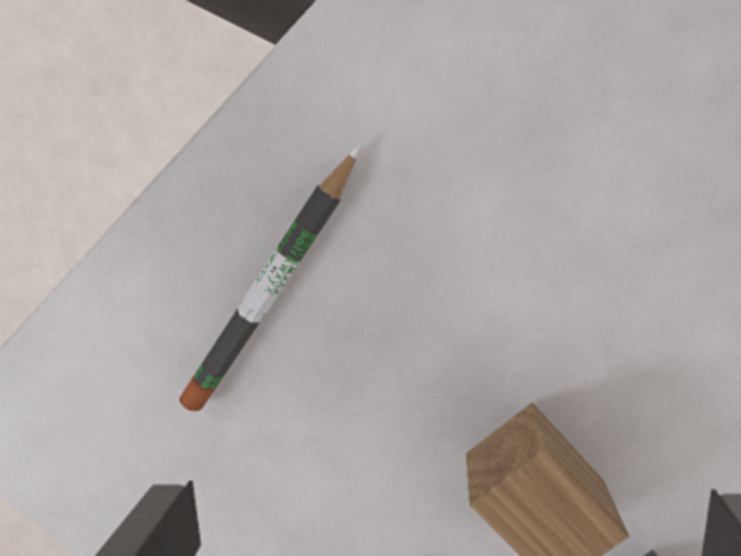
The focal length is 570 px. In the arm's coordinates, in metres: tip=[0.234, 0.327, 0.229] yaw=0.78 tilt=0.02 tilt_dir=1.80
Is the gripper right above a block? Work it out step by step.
Block: pixel (541, 491)
Spot straight below the gripper: (445, 301)
Gap right in the picture: about 0.036 m
Gap up in the picture: about -0.063 m
Picture right, in the arm's axes = (cos(yaw), sin(yaw)) = (cos(0.78), sin(0.78)) = (0.711, 0.703)
Picture up, in the arm's axes = (-sin(yaw), cos(yaw)) = (-0.703, 0.711)
Move = gap right * picture right + gap up * picture up = 0.036 * (0.711, 0.703) + (-0.063) * (-0.703, 0.711) = (0.070, -0.019) m
New position = tip + move = (0.234, 0.327) + (0.070, -0.019) = (0.304, 0.308) m
Distance to move = sqrt(0.070^2 + (-0.019)^2) = 0.073 m
Lined up (within 0.02 m)? 0.073 >= 0.02, so no
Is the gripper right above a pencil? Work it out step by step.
Pencil: pixel (267, 284)
Spot straight below the gripper: (445, 301)
Gap right in the picture: about -0.069 m
Gap up in the picture: about 0.010 m
Picture right, in the arm's axes = (cos(yaw), sin(yaw)) = (cos(0.78), sin(0.78)) = (0.711, 0.703)
Picture up, in the arm's axes = (-sin(yaw), cos(yaw)) = (-0.703, 0.711)
Move = gap right * picture right + gap up * picture up = -0.069 * (0.711, 0.703) + 0.010 * (-0.703, 0.711) = (-0.056, -0.041) m
New position = tip + move = (0.234, 0.327) + (-0.056, -0.041) = (0.178, 0.286) m
Distance to move = sqrt((-0.056)^2 + (-0.041)^2) = 0.069 m
Lined up (within 0.02 m)? 0.069 >= 0.02, so no
